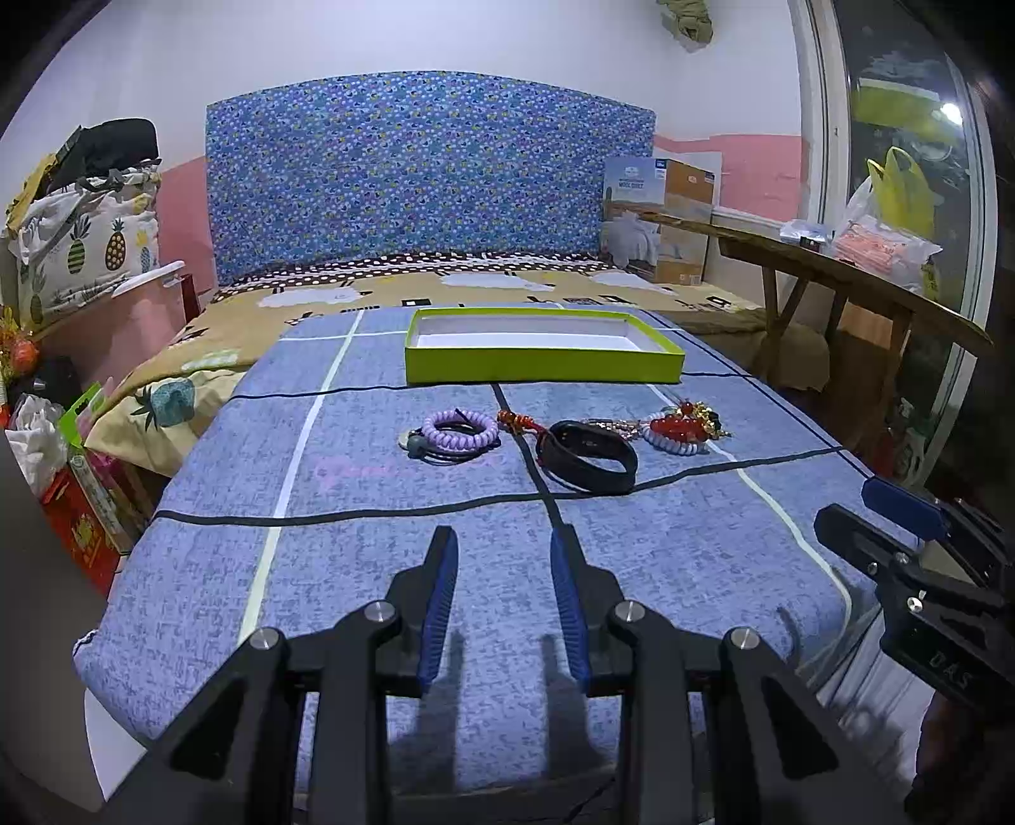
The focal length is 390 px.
Question: For a two-finger grasp, how wide is the black wristband?
Answer: ~65 mm

Question: In three-dimensional space, how far apart are the patterned headboard at pixel [399, 162] and the black wristband at pixel [576, 433]?
Answer: ~1483 mm

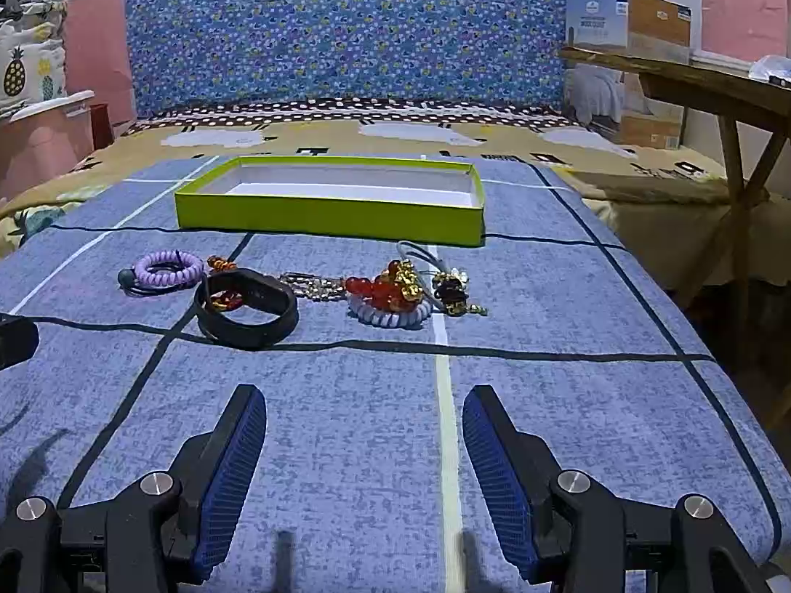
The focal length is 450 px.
Question: In three-dimensional space, how far apart are the lime-green shallow box at pixel [334, 184] and the black wristband at pixel [261, 292]?
Answer: ~263 mm

